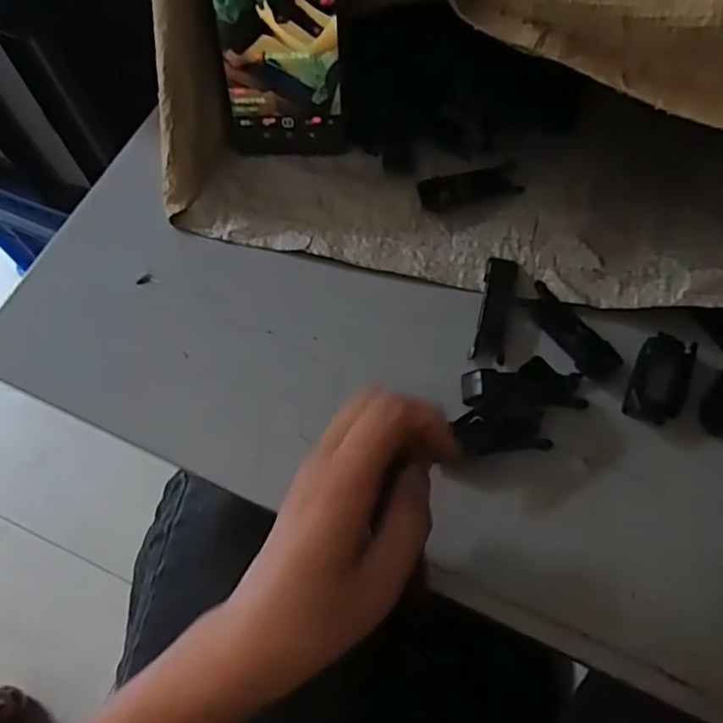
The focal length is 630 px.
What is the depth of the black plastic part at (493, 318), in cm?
37.2
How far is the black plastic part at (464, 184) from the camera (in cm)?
40.2
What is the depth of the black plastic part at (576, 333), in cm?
36.1
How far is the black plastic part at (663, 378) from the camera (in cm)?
34.8
